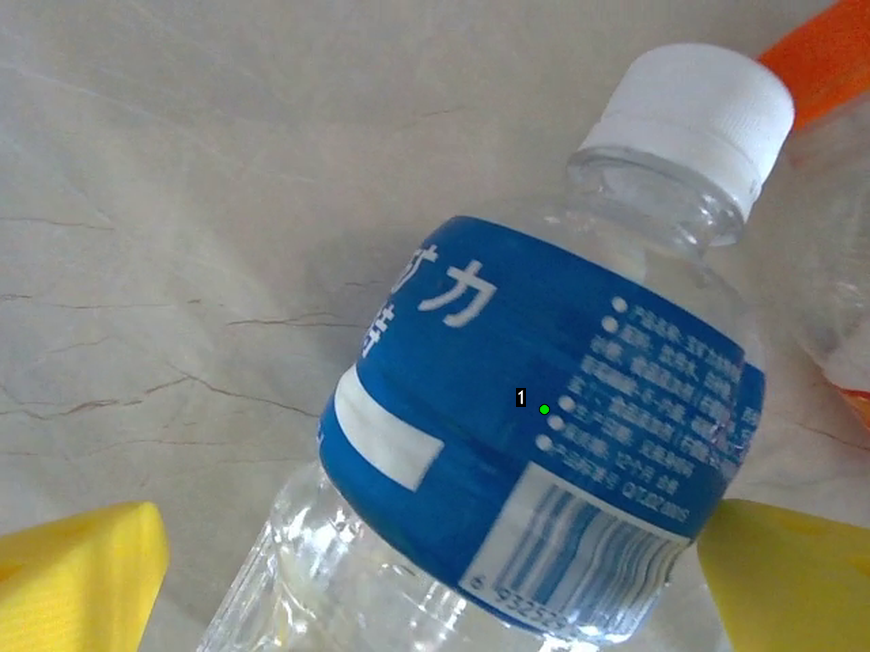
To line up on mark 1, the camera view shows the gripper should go up.
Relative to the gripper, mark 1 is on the right.
